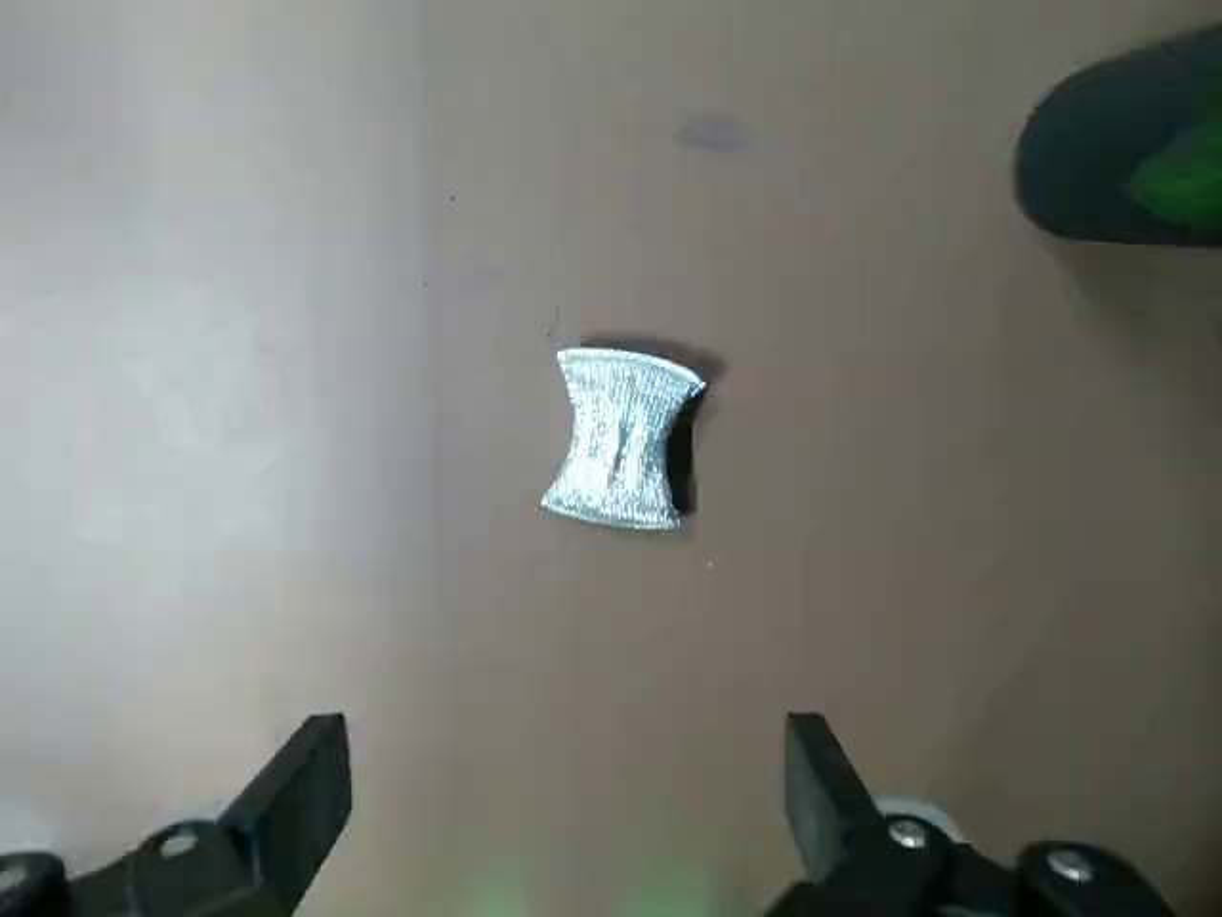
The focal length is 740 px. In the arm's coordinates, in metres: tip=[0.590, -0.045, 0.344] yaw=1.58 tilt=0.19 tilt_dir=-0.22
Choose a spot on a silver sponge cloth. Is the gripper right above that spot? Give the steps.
Silver sponge cloth: at (625, 392)
Where the gripper would land: (623, 394)
Offset right in the picture: about 0.001 m
Offset up in the picture: about 0.001 m
Picture right, in the arm's axes = (cos(yaw), sin(yaw)) = (cos(1.58), sin(1.58)) = (-0.009, 1.000)
Picture up, in the arm's axes = (-sin(yaw), cos(yaw)) = (-1.000, -0.009)
Move = offset right * picture right + offset up * picture up = 0.001 * (-0.009, 1.000) + 0.001 * (-1.000, -0.009) = (-0.001, 0.001) m
Goal = tip + move = (0.590, -0.045) + (-0.001, 0.001) = (0.589, -0.044) m
Distance to move = sqrt((-0.001)^2 + 0.001^2) = 0.001 m
Lined up (within 0.02 m)? 0.001 < 0.02, so yes
